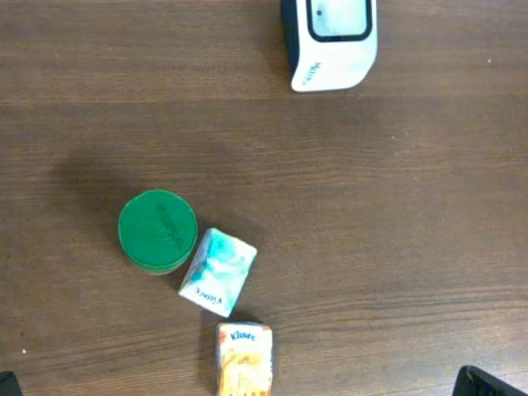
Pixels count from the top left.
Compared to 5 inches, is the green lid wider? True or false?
False.
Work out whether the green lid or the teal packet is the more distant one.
teal packet
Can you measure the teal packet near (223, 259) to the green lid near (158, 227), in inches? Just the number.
3.3
